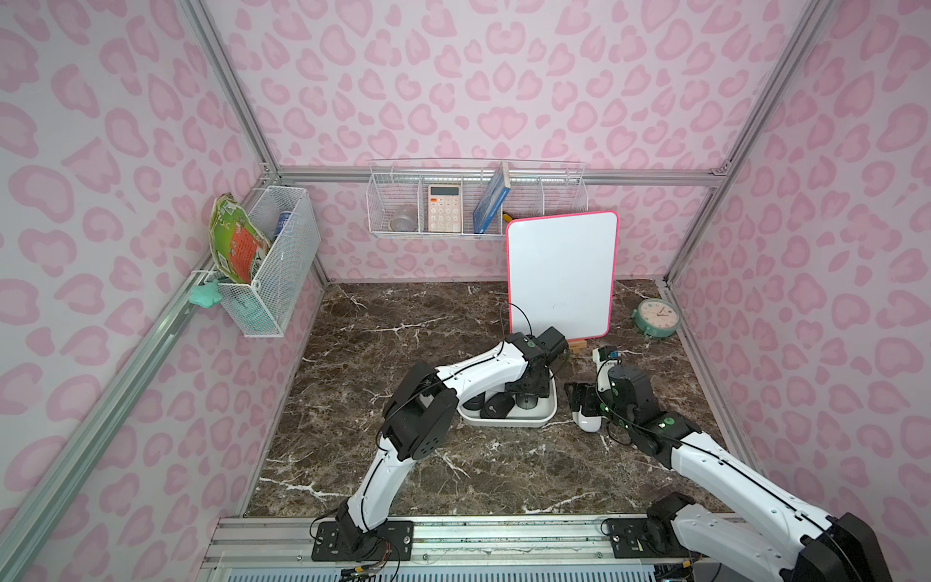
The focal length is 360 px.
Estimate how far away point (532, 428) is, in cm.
90.0
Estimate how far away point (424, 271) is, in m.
1.254
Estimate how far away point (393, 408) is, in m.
0.571
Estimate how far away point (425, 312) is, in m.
1.151
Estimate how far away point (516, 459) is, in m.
0.860
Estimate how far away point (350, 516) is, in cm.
64.5
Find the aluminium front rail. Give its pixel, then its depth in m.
(289, 542), 0.766 m
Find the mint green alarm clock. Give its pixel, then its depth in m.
(655, 318), 1.090 m
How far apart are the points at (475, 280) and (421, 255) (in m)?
0.203
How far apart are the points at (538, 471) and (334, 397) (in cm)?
55.7
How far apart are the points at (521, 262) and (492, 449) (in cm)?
45.9
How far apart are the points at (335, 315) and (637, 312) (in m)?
0.934
